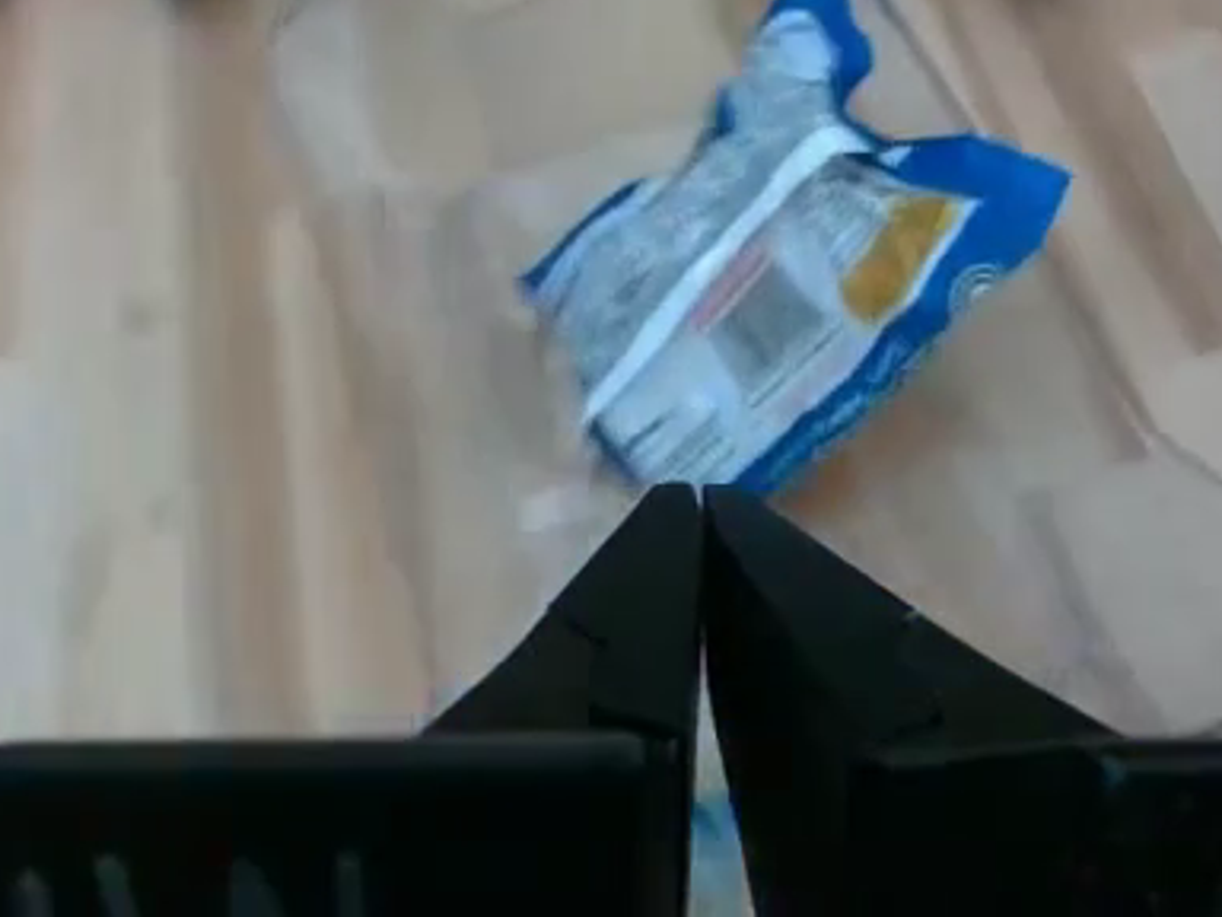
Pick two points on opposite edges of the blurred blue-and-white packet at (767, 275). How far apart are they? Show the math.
Real size ≈ 10.9 cm
Edge pixels: (604, 458), (889, 141)
Apparent size = √((889 - 604)² + (458 - 141)²) = 426 px
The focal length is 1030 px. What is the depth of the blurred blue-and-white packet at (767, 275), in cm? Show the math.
Distance = focal length × real size / apparent size = 1030 × 10.9 / 426 = 26.4 cm
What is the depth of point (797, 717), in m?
0.070
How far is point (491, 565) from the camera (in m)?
0.336
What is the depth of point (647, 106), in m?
0.387
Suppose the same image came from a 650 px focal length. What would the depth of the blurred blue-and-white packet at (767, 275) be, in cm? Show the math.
Distance = focal length × real size / apparent size = 650 × 10.9 / 426 = 16.6 cm
